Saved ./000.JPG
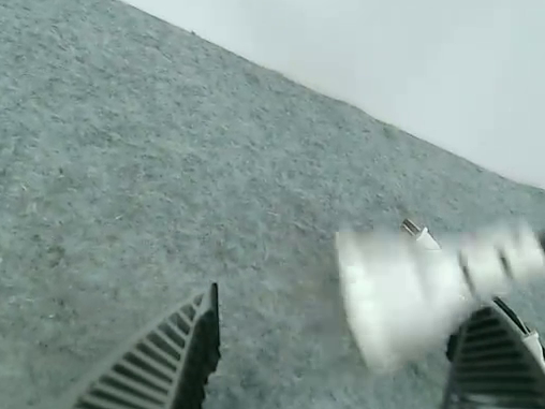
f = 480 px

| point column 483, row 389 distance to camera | 8.9 cm |
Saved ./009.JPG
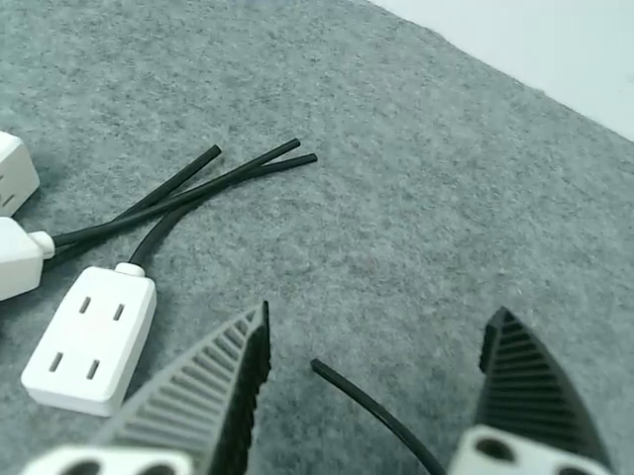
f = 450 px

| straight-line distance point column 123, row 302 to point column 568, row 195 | 27.4 cm |
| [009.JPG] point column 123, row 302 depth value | 16.0 cm |
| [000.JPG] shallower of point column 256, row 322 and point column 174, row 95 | point column 256, row 322 |
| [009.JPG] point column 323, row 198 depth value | 23.6 cm |
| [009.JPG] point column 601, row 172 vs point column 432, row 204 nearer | point column 432, row 204 |
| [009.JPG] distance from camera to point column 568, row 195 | 29.3 cm |
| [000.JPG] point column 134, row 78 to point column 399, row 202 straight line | 25.0 cm |
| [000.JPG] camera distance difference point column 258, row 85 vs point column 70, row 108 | 15.8 cm |
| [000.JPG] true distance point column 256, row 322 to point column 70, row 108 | 16.2 cm |
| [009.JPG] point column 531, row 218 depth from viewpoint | 27.1 cm |
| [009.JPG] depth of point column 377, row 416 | 17.9 cm |
